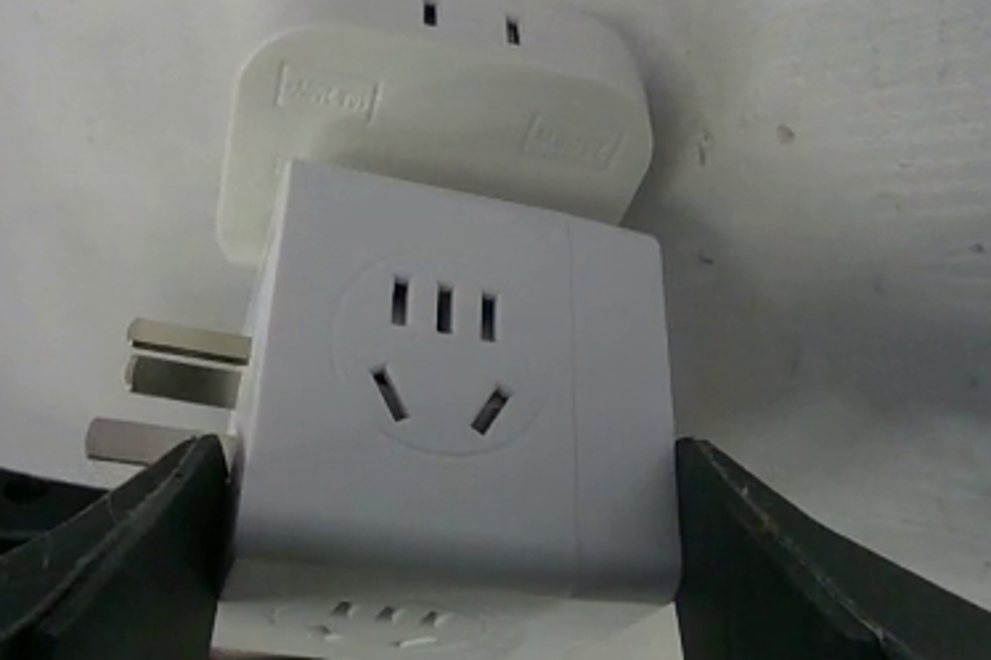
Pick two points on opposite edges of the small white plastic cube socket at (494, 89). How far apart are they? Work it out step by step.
Real size ≈ 6.0 cm
Endpoints: (234, 120), (636, 73)
Size in pixels = √((636 - 234)² + (120 - 73)²) = 405 px
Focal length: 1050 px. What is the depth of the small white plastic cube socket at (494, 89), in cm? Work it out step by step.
Distance from the camera = focal length · real size / size in pixels = 1050 · 6.0 / 405 = 15.6 cm
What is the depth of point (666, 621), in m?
0.214
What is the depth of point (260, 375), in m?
0.130
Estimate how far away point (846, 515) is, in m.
0.170
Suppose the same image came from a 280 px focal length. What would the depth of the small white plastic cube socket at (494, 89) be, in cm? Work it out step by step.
Distance from the camera = focal length · real size / size in pixels = 280 · 6.0 / 405 = 4.1 cm
